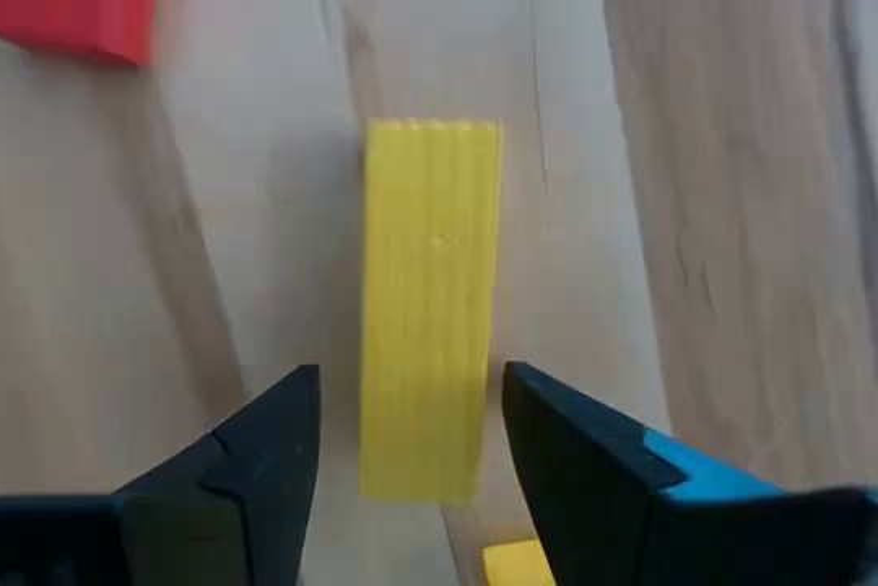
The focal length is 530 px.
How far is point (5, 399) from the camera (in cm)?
12.2
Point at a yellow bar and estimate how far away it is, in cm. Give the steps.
Pixel: (431, 293)
Opposite edges: (425, 500), (434, 120)
Size in the image = √((434 - 425)² + (500 - 120)²) = 380 px
Actual size ≈ 7.0 cm
Distance from the camera = focal length · actual size / size in the image = 530 · 7.0 / 380 = 9.8 cm
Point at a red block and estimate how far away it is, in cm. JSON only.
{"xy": [59, 31], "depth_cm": 9.4}
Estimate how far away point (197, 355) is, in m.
0.12
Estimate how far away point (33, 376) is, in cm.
12.0
